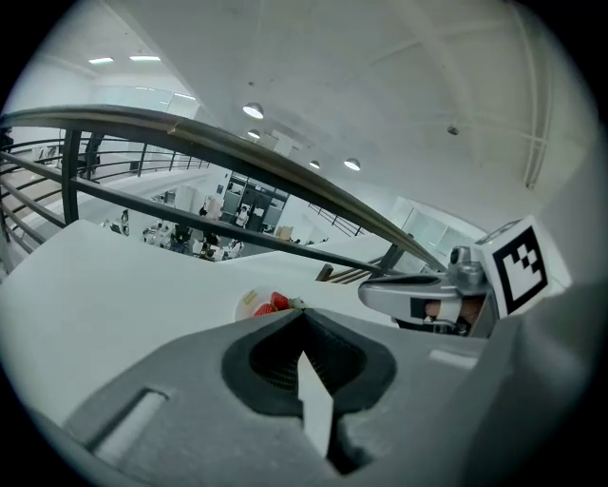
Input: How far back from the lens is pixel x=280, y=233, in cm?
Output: Approximately 807.9 centimetres.
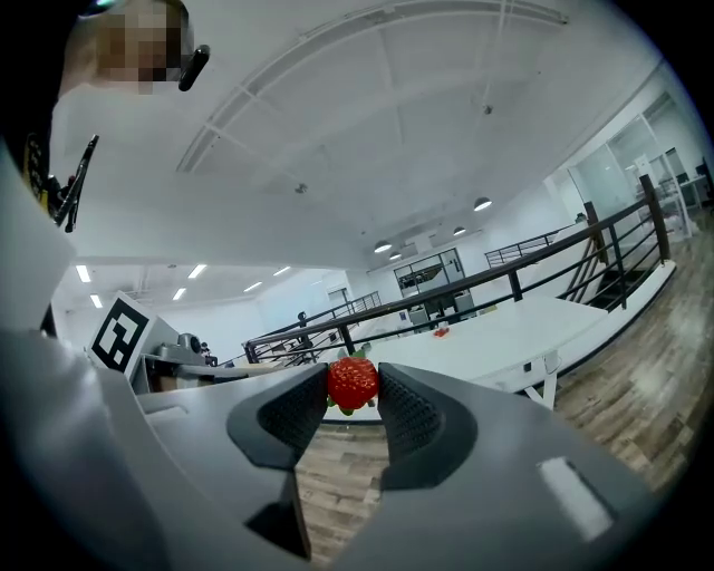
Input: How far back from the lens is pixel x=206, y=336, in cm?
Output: Approximately 532.8 centimetres.
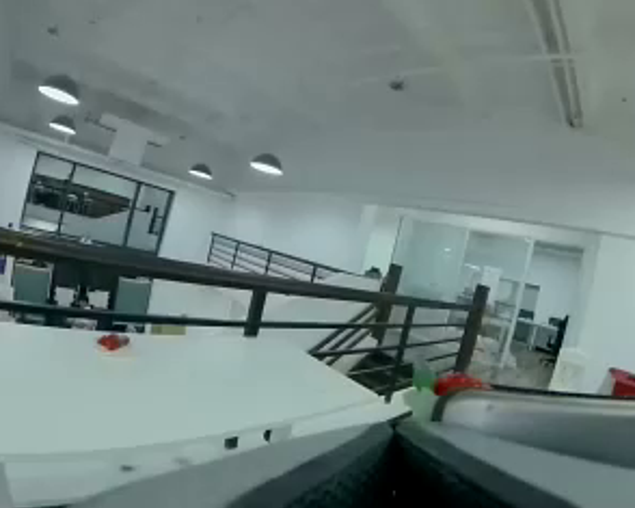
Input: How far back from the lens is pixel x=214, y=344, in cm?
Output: Approximately 126.6 centimetres.
